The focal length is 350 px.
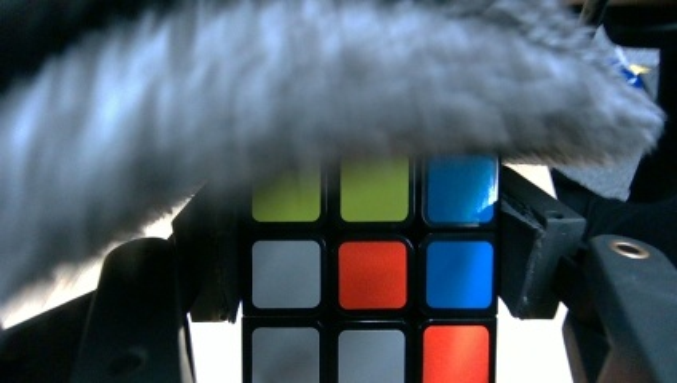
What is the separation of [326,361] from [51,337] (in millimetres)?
53

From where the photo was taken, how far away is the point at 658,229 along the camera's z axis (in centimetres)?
26.5

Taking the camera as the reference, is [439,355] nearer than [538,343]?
Yes

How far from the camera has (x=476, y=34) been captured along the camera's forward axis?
0.070 m

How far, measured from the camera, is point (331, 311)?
0.077m

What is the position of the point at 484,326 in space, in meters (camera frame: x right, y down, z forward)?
(0.033, 0.031, 0.077)

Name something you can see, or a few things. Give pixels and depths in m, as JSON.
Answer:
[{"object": "cube", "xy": [371, 276], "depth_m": 0.077}]

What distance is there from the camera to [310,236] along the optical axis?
0.077 m

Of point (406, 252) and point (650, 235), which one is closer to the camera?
point (406, 252)

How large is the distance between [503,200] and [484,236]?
1.1 cm

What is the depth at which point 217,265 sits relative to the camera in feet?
0.238

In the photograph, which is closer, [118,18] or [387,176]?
[118,18]

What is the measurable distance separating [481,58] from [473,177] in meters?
0.025

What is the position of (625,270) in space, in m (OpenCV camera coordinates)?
(0.051, 0.014, 0.060)

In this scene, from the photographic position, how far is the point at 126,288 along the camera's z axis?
0.196ft

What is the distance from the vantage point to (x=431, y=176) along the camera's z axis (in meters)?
0.077

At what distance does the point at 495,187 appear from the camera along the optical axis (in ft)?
0.255

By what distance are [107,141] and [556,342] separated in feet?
0.700
